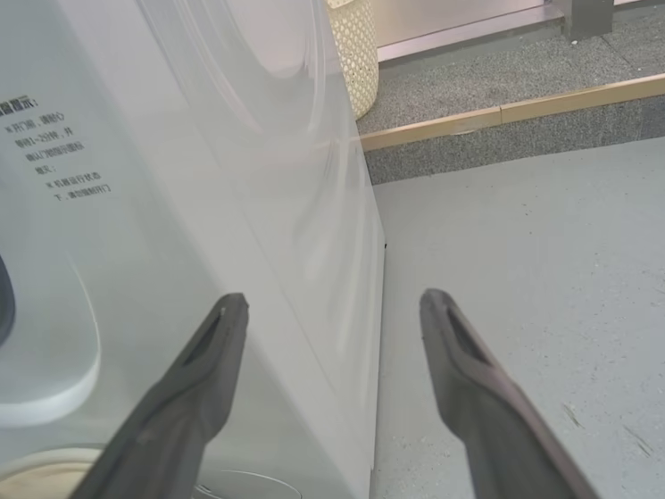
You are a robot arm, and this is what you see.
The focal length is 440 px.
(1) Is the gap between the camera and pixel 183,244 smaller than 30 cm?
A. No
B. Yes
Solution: B
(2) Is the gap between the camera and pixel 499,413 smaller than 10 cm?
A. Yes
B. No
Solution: A
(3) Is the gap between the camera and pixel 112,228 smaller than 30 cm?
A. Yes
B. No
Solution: A
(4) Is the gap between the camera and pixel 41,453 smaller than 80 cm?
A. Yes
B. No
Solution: A
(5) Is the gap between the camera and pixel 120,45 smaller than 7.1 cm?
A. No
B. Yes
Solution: A
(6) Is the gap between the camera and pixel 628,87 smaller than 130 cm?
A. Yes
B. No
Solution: A
